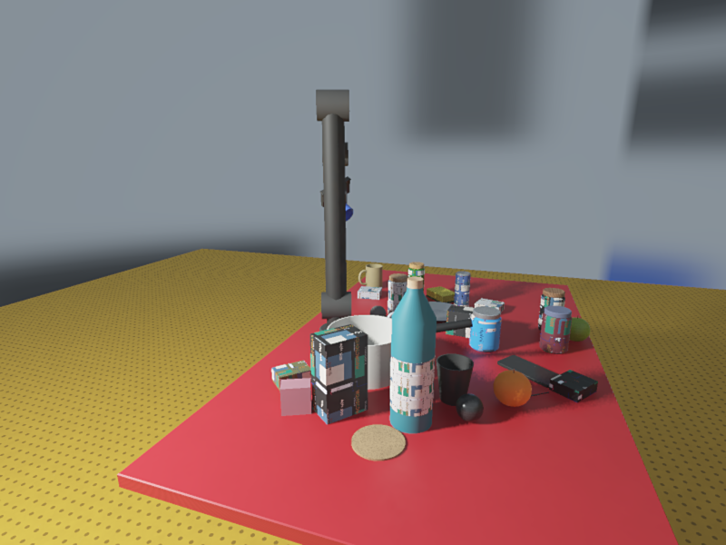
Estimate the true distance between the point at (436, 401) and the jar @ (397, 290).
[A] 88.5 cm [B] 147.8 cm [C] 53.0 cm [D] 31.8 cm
[C]
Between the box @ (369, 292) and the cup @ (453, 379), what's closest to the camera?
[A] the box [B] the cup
[B]
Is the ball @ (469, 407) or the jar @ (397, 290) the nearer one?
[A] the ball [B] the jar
[A]
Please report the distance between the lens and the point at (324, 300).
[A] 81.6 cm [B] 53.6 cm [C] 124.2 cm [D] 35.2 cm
[C]
